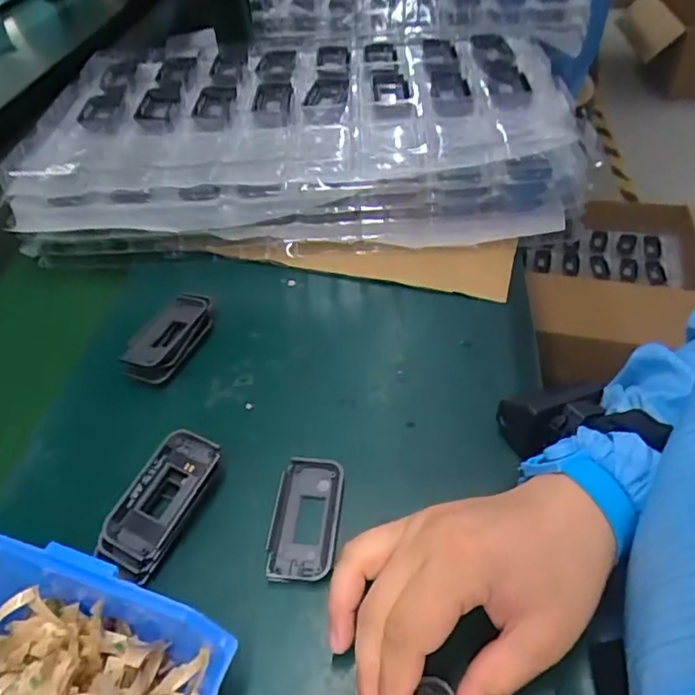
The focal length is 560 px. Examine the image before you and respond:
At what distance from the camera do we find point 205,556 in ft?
1.115

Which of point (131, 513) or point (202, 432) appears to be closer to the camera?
point (131, 513)

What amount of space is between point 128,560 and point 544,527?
224 mm

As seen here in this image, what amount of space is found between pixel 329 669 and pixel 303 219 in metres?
0.353

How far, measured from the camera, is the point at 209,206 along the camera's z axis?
49.6 centimetres

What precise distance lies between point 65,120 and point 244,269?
0.254 meters

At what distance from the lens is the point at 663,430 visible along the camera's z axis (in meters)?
0.309

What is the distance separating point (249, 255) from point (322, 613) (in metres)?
0.325

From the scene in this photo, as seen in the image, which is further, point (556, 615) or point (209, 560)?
point (209, 560)

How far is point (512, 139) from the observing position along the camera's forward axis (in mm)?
500

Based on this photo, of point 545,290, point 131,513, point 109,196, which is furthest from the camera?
point 545,290

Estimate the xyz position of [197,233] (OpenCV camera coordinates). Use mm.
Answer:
(-136, -104, 513)

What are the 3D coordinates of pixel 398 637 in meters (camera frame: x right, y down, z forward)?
(0.022, 0.125, 0.244)

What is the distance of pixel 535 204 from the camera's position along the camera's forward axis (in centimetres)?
49.5

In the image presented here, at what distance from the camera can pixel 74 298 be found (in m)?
0.540

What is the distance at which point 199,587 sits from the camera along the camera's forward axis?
321mm

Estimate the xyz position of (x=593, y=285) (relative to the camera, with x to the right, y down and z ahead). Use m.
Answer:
(0.522, -0.132, 1.197)

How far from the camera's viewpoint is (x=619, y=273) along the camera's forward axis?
127.5 cm

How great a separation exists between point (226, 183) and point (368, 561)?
13.50 inches

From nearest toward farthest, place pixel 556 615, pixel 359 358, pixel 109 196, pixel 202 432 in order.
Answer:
1. pixel 556 615
2. pixel 202 432
3. pixel 359 358
4. pixel 109 196

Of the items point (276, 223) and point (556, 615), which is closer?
point (556, 615)

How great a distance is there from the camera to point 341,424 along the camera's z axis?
1.372 ft

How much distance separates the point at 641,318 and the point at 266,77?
0.976 m
